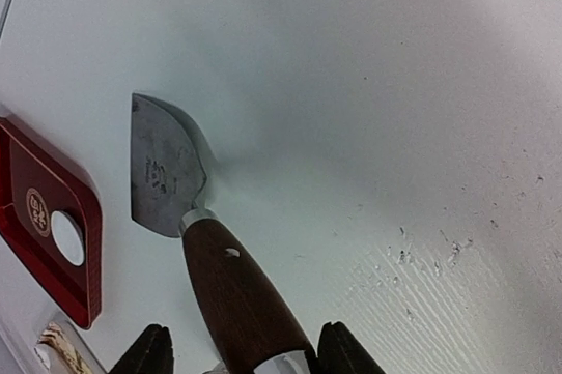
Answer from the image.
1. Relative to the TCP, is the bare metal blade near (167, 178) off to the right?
No
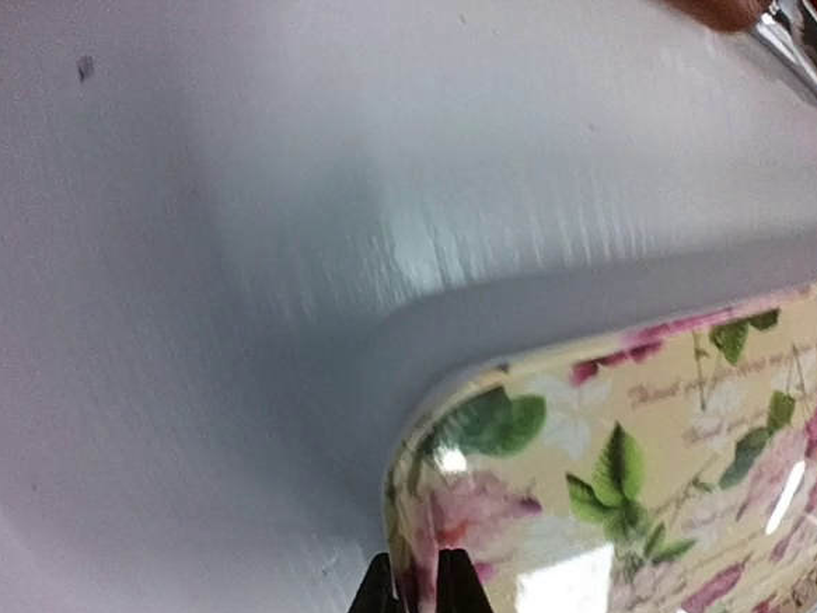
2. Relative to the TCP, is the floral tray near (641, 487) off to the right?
Yes
